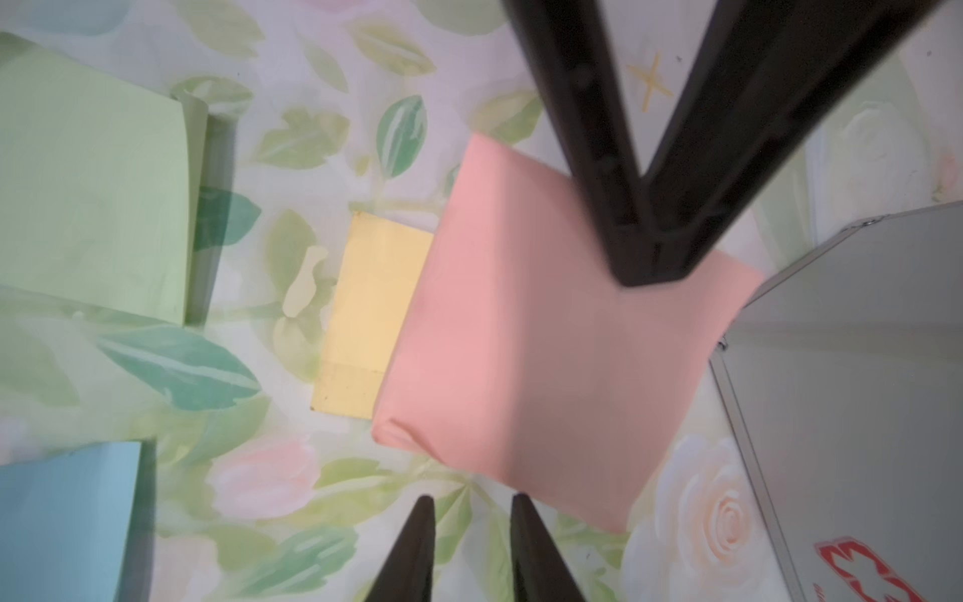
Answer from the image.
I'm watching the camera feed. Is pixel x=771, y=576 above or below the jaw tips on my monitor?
below
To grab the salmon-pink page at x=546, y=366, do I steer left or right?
right
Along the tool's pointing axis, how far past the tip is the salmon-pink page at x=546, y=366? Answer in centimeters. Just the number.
1.1
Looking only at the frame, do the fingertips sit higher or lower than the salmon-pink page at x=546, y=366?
lower
